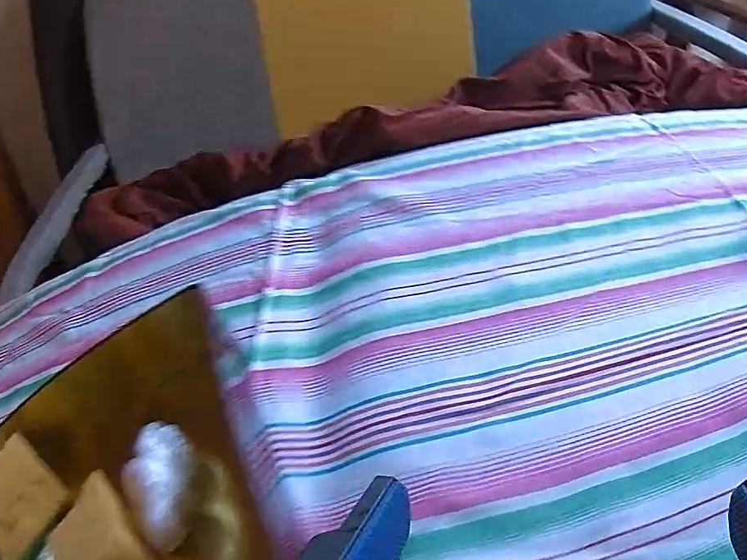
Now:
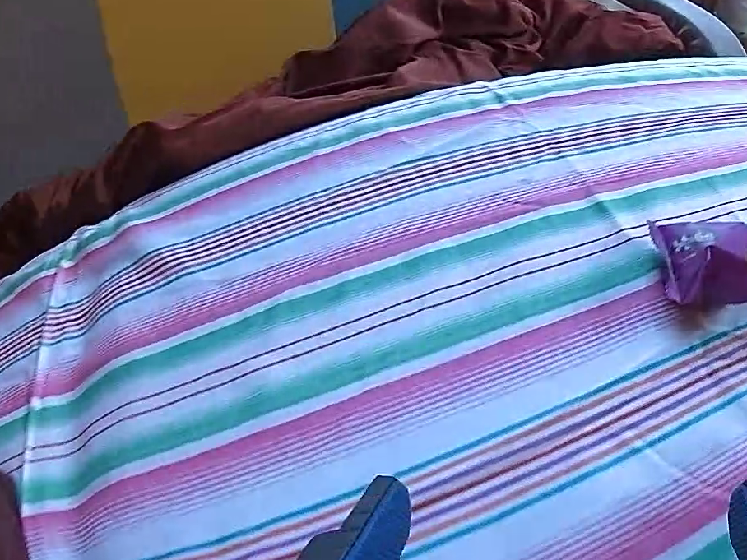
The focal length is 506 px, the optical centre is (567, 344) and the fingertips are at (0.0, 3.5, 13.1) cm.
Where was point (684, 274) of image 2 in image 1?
out of view
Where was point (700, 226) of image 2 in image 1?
out of view
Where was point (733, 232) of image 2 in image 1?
out of view
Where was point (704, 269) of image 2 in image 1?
out of view
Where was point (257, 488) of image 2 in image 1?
[515, 343]
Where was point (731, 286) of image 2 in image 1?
out of view
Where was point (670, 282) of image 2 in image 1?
out of view
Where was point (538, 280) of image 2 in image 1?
[704, 241]
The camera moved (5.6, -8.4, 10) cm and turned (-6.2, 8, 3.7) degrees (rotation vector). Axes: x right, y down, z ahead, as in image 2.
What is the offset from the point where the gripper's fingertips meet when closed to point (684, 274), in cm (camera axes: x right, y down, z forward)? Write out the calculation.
Same point in image 1: out of view, so can't triangulate
Depth by eye ≈ 23.2 cm
Right of the camera ≈ 5.5 cm
Down from the camera ≈ -3.3 cm
From the fingertips = (right, down, depth) − fingertips = (5.5, -3.3, 23.2) − (0.0, 3.5, 13.1) = (5.5, -6.8, 10.1) cm
If I closed now, would that point be between the fingertips? no
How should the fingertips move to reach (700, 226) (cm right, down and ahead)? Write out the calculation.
Same point in image 1: out of view, so can't triangulate
Depth by eye ≈ 24.4 cm
Right of the camera ≈ 6.7 cm
Down from the camera ≈ -6.0 cm
From the fingertips = (right, down, depth) − fingertips = (6.7, -6.0, 24.4) − (0.0, 3.5, 13.1) = (6.7, -9.5, 11.3) cm
If I closed now, would that point be between the fingertips? no
